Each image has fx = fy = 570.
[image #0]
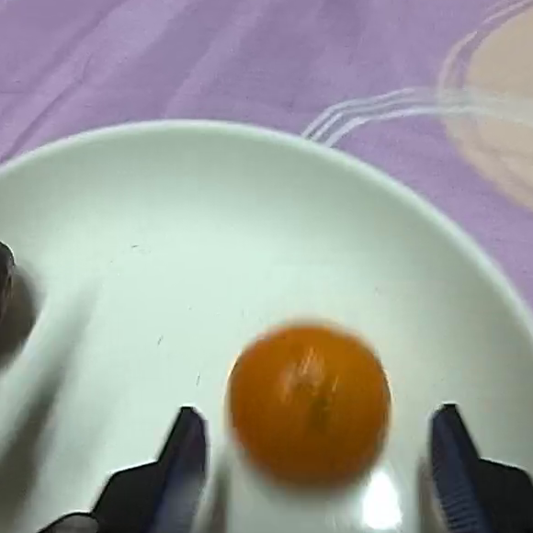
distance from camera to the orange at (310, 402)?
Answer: 128 mm
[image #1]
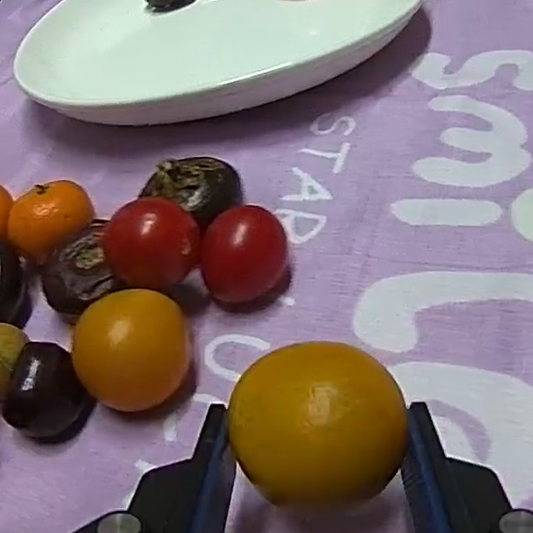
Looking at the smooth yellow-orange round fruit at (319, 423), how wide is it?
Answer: 35 mm
